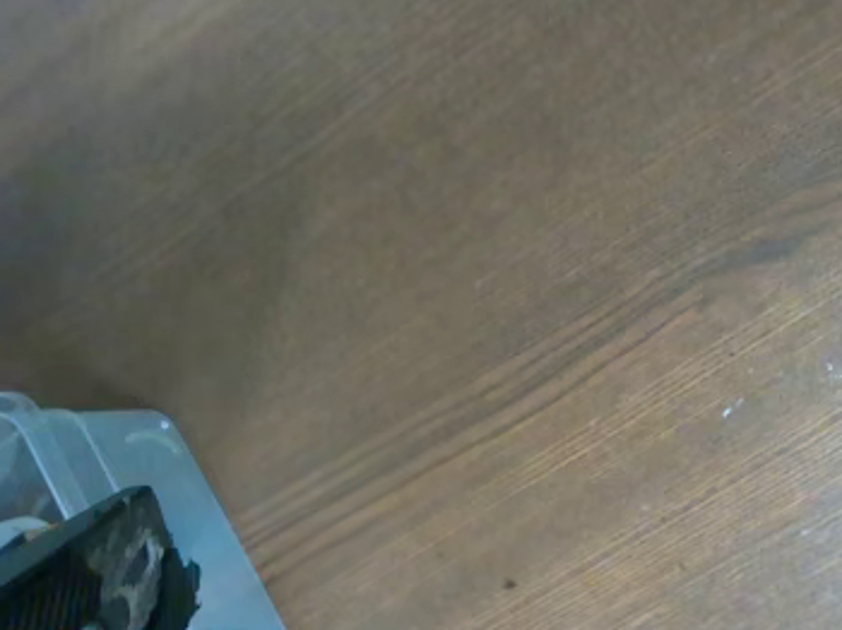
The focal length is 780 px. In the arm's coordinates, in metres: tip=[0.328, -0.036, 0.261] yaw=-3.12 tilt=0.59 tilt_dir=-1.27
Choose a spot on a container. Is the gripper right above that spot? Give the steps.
Container: pixel (15, 458)
Going straight down, the gripper lands at: (650, 404)
Error right in the picture ≈ -0.264 m
Error up in the picture ≈ -0.023 m
Picture right, in the arm's axes = (cos(yaw), sin(yaw)) = (cos(-3.12), sin(-3.12)) = (-1.000, -0.022)
Picture up, in the arm's axes = (-sin(yaw), cos(yaw)) = (0.022, -1.000)
Move = error right · picture right + error up · picture up = -0.264 · (-1.000, -0.022) + (-0.023) · (0.022, -1.000) = (0.263, 0.029) m
Target = tip + move = (0.328, -0.036) + (0.263, 0.029) = (0.591, -0.007) m
Distance to move = √(0.263² + 0.029²) = 0.265 m
Lined up (within 0.02 m)? 0.265 ≥ 0.02, so no
